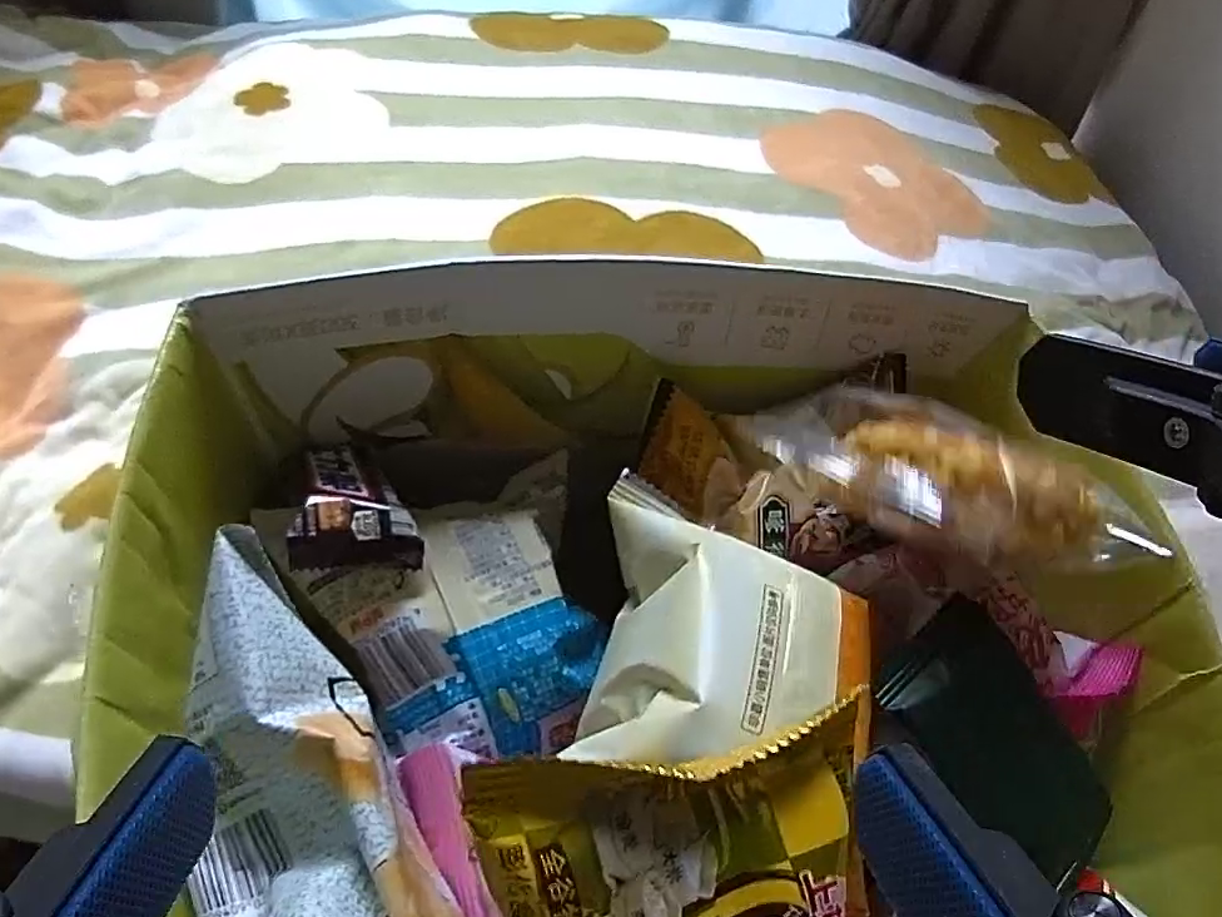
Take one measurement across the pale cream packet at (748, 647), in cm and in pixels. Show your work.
Physical size ~ 5.9 cm
Edge pixels: (615, 623), (842, 665)
Size in pixels = sqrt((842 - 615)**2 + (665 - 623)**2) = 231 px
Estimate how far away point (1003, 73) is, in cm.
102.3
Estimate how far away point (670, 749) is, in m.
0.159
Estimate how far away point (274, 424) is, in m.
0.258
